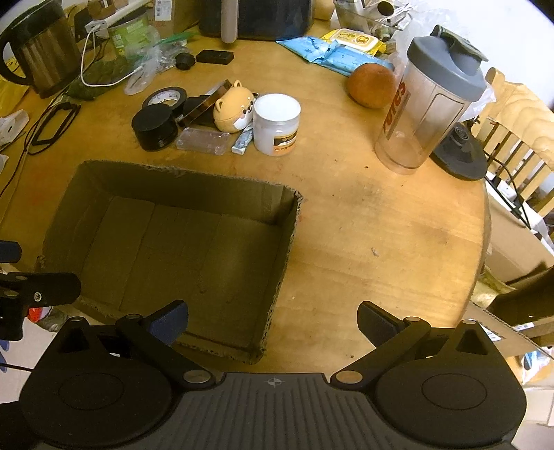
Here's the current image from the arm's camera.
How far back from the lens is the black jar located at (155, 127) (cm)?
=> around 27.5 cm
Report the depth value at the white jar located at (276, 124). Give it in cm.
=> around 26.1 cm
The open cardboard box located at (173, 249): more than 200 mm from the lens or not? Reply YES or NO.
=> YES
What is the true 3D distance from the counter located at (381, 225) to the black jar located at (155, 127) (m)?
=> around 0.298 m
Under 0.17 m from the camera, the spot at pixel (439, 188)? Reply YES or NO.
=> NO
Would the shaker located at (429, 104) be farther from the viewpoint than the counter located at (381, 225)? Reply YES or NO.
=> NO
